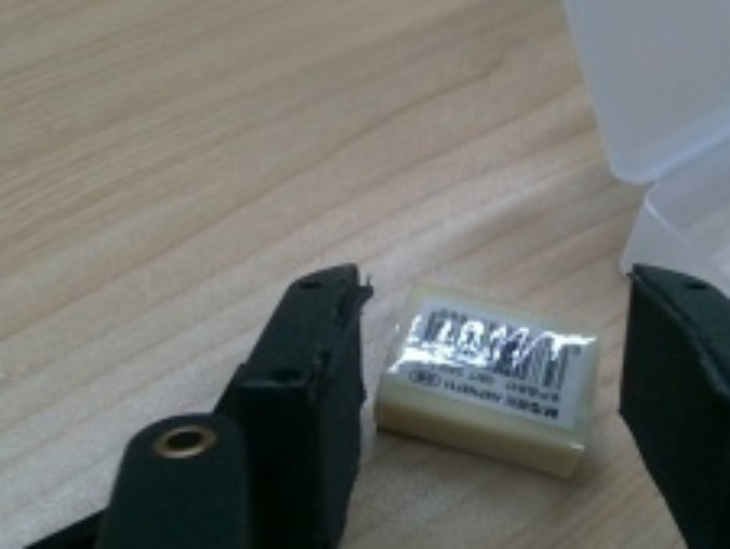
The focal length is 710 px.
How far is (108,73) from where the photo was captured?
165 mm

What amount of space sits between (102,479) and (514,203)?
90 millimetres

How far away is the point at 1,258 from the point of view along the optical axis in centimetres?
13.7

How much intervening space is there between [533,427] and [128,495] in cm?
6.1

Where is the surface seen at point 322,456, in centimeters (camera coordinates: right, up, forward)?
(-0.4, -1.9, 7.4)

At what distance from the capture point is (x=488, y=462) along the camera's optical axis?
0.112 metres

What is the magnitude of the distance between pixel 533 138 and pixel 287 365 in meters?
0.097

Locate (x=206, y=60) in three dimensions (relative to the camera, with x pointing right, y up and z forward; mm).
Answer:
(-36, 50, 167)

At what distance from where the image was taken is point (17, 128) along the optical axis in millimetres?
155

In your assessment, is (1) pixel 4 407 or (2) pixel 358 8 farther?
(2) pixel 358 8

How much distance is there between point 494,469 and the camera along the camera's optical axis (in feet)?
0.364

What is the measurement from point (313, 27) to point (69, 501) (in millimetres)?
118

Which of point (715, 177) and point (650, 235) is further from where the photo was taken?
point (715, 177)

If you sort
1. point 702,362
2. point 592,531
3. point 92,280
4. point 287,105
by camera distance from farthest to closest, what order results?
1. point 287,105
2. point 92,280
3. point 592,531
4. point 702,362

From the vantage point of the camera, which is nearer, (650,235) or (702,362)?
(702,362)

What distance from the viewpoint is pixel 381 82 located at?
16.3 centimetres

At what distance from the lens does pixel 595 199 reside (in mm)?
142

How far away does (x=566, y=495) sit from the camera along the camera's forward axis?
10.8cm

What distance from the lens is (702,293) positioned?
84mm

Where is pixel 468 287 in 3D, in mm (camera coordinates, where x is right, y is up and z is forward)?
(20, -2, 131)

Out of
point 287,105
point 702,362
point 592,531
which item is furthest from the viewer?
point 287,105

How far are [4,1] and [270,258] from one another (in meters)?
0.104
